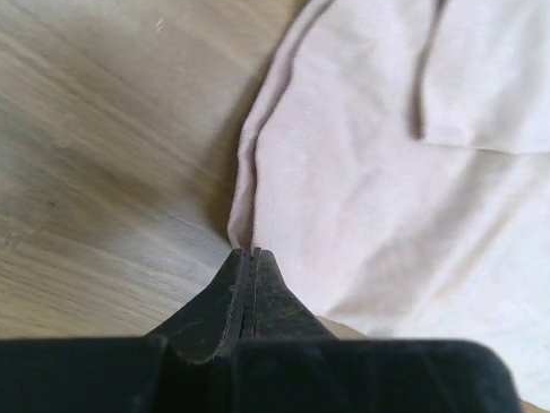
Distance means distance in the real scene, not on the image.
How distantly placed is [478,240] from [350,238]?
0.081 m

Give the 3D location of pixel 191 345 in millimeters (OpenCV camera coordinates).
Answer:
(-14, 23, 72)

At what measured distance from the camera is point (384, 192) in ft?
0.692

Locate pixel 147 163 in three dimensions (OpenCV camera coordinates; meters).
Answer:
(-0.048, -0.016, 0.165)

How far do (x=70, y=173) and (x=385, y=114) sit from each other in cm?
13.2

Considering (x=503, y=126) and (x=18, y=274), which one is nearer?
(x=18, y=274)

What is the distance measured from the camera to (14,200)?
0.150 metres

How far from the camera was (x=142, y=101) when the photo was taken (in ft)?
0.515

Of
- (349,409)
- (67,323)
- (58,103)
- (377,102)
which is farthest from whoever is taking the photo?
(377,102)

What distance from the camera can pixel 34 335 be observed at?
0.547 ft

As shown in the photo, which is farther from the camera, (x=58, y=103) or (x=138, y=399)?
(x=58, y=103)

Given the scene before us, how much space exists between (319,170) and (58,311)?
12.0 centimetres

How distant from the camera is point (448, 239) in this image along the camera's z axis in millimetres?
231

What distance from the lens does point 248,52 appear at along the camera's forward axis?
0.548ft

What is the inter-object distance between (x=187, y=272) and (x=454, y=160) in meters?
0.140

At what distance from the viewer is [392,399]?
0.103 ft

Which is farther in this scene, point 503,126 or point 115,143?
point 503,126

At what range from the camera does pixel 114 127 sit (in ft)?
0.511

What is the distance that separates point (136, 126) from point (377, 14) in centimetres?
10.6

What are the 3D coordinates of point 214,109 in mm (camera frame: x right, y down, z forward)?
(-23, -37, 168)

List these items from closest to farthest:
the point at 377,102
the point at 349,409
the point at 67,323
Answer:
the point at 349,409
the point at 67,323
the point at 377,102

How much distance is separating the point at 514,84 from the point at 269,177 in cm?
12.5

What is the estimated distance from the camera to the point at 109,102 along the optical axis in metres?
0.153
